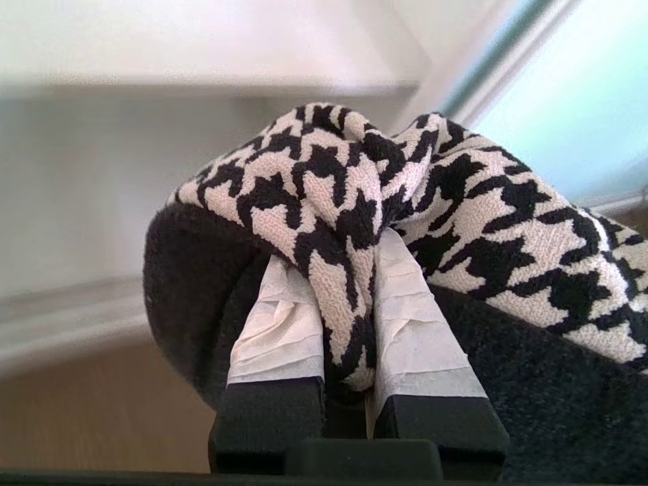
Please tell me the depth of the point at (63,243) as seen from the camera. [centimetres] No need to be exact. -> About 85 centimetres
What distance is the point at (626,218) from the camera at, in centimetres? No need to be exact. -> About 147 centimetres
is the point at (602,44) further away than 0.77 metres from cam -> No
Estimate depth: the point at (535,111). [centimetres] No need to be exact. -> About 66 centimetres
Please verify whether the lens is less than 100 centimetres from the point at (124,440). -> Yes
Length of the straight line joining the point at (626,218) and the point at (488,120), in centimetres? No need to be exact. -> About 113 centimetres
